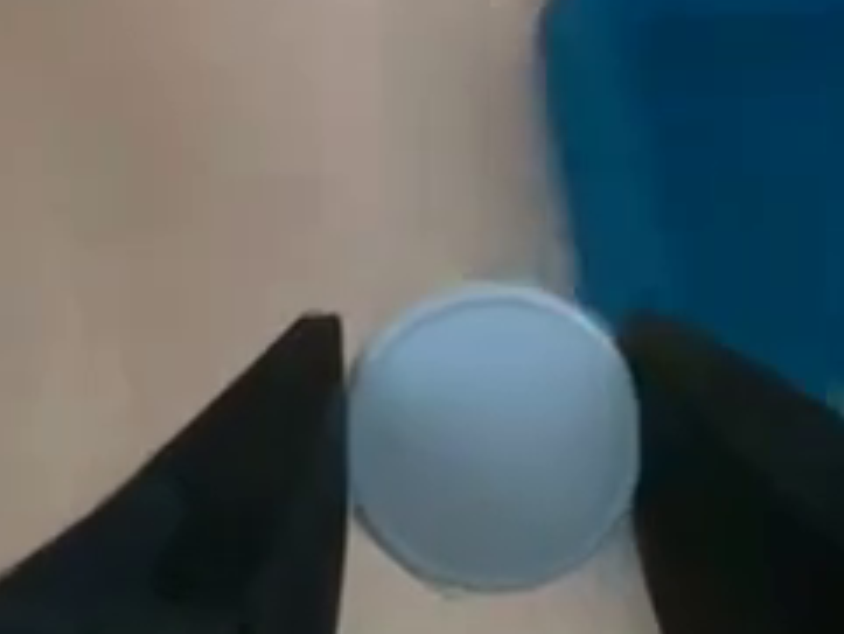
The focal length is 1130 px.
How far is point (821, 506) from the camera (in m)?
0.068
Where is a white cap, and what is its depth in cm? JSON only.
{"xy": [492, 446], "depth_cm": 9.9}
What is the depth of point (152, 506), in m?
0.069
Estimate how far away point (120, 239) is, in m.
0.312
